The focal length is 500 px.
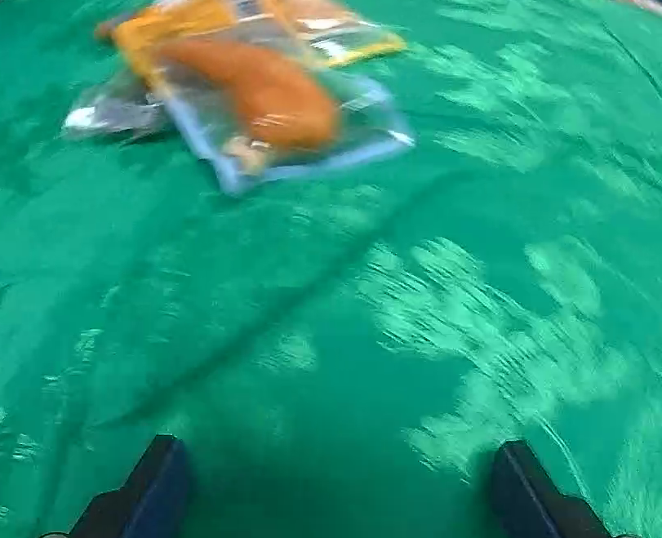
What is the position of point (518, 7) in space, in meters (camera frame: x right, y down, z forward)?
(0.160, -0.229, 0.372)

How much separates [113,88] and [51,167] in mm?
56

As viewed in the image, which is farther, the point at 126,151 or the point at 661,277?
the point at 126,151

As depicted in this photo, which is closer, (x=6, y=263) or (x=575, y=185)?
(x=6, y=263)

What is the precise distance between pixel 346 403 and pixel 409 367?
0.069 feet

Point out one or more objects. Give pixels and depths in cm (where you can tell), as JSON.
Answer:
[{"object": "slick orange-and-clear plastic snack packets", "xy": [251, 92]}, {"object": "green cloth", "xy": [506, 198], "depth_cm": 18.9}]

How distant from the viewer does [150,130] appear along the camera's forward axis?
0.218 metres

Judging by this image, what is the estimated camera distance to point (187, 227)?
179mm

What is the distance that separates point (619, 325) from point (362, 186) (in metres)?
0.108

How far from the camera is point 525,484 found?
0.093 meters

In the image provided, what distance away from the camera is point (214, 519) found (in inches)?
4.29

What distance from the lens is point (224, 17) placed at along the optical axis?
257 millimetres

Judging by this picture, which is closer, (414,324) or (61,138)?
(414,324)

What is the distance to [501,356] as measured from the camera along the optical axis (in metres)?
0.140

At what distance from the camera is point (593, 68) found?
0.293 metres

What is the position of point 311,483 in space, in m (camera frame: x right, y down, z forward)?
(-0.005, 0.053, 0.116)

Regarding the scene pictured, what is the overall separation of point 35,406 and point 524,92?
273 millimetres

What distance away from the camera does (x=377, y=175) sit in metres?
0.198
